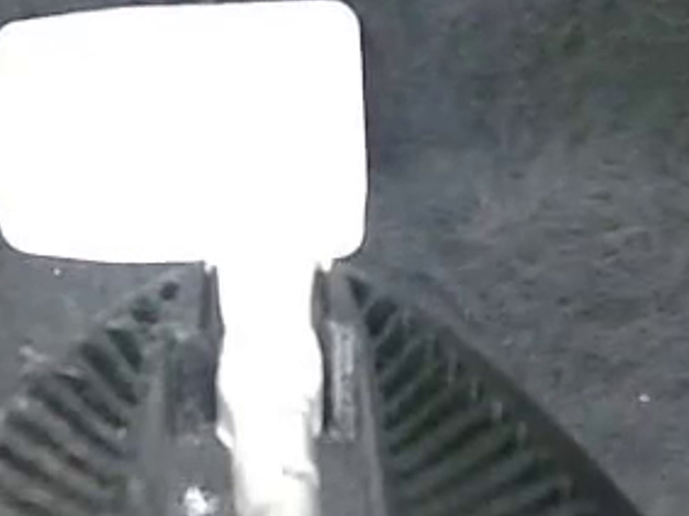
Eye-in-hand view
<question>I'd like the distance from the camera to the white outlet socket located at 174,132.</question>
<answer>Estimated at 135 mm.</answer>
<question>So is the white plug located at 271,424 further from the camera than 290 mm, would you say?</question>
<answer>Nope.</answer>
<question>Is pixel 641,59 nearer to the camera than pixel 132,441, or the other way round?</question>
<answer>Pixel 132,441 is nearer.</answer>
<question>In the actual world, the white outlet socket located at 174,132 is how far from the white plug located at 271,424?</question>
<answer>The distance is about 38 mm.</answer>
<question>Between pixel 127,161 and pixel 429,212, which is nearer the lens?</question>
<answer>Going with pixel 127,161.</answer>
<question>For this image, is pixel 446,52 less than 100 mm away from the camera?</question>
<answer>Nope.</answer>
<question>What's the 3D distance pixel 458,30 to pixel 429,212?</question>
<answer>It comes to 30 mm.</answer>
